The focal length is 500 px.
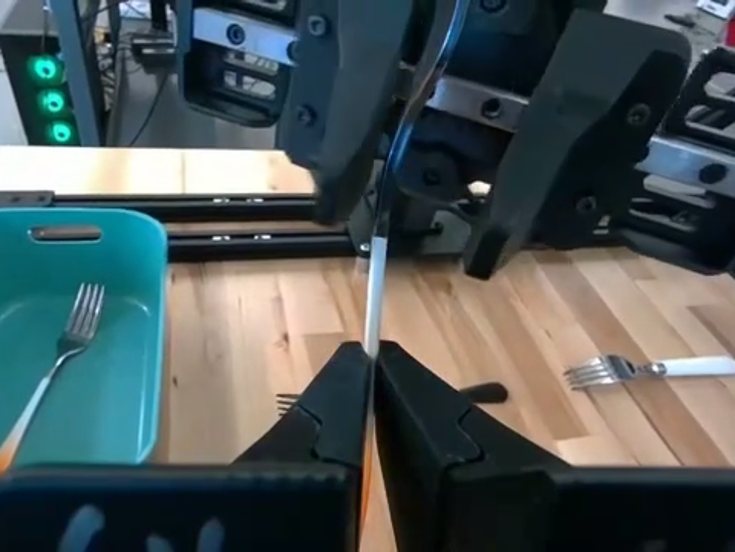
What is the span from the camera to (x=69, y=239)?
34.4 cm

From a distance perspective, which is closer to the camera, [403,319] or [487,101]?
[487,101]

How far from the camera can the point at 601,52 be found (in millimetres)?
120

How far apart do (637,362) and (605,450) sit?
0.11 meters

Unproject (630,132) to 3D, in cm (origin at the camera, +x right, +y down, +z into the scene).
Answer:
(6.6, -3.6, 13.1)

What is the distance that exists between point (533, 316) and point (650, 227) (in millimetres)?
309

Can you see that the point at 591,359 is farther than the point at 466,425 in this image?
Yes

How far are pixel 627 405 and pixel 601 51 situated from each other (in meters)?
0.36

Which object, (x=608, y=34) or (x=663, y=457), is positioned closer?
(x=608, y=34)

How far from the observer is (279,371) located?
363 mm

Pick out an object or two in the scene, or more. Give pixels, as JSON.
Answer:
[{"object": "fork", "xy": [374, 292]}]

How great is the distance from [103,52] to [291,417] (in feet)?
7.25

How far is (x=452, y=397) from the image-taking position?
79mm

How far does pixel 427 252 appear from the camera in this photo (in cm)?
47.5

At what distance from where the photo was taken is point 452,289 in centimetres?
46.5

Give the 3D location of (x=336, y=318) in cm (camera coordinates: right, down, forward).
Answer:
(-2.7, 3.5, 41.1)

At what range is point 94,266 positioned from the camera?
358 mm

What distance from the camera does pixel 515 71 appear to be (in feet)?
0.45
